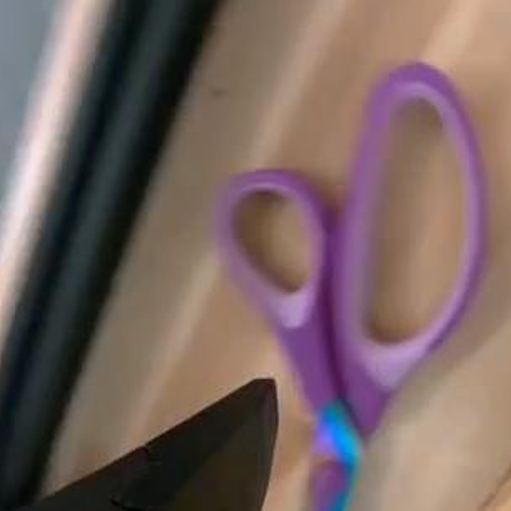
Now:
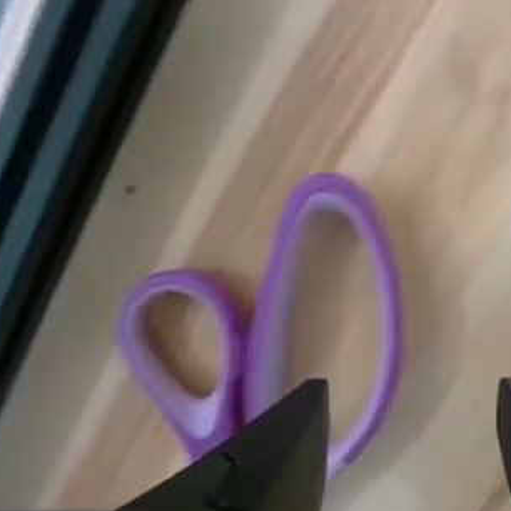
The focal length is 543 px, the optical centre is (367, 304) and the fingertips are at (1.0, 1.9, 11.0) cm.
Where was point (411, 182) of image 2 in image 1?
[496, 69]
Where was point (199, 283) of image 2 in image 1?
[288, 180]
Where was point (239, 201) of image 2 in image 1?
[326, 93]
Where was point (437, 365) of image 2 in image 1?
out of view
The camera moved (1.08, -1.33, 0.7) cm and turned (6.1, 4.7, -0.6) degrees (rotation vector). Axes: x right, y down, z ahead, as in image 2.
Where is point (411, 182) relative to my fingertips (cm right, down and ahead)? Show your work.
Same point in image 1: (496, 69)
Lens distortion: small
With the camera's turn undone = (496, 69) rotated by (-6.1, -4.7, 0.6) degrees = (448, 139)
Parallax in y = 139 − 182 = -43 px
Pixels from centre = 139 − 304 = -165 px
Depth = (focal length × move down − pixels from centre × move ahead) ÷ parallax = (543 × (-1.33) − (-165) × 0.7) ÷ (-43) = (-722.19 − (-115.5)) ÷ (-43) = -606.69 ÷ (-43) = 14.1 cm
Right of the camera = (x − centre x) × depth ÷ focal length = (411 − 367) × 14.1 ÷ 543 = 1.1 cm
Down from the camera = (y − centre y) × depth ÷ focal length = (182 − 304) × 14.1 ÷ 543 = -3.2 cm
From the fingertips = (right, down, depth) − fingertips = (1.1, -3.2, 14.1) − (1.0, 1.9, 11.0) = (0.1, -5.1, 3.1) cm
Between the fingers? no
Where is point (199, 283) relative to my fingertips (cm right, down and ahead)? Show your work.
Same point in image 1: (288, 180)
Lens distortion: small
With the camera's turn undone = (288, 180) rotated by (-6.1, -4.7, 0.6) degrees = (245, 237)
Parallax in x = 245 − 199 = 46 px
Pixels from centre = 245 − 367 = -122 px
Depth = (focal length × move right − pixels from centre × move ahead) ÷ parallax = (543 × 1.08 − (-122) × 0.7) ÷ 46 = (586.44 − (-85.4)) ÷ 46 = 671.84 ÷ 46 = 14.6 cm
Right of the camera = (x − centre x) × depth ÷ focal length = (199 − 367) × 14.6 ÷ 543 = -4.5 cm
Down from the camera = (y − centre y) × depth ÷ focal length = (283 − 304) × 14.6 ÷ 543 = -0.6 cm
From the fingertips = (right, down, depth) − fingertips = (-4.5, -0.6, 14.6) − (1.0, 1.9, 11.0) = (-5.5, -2.5, 3.6) cm
Between the fingers? no
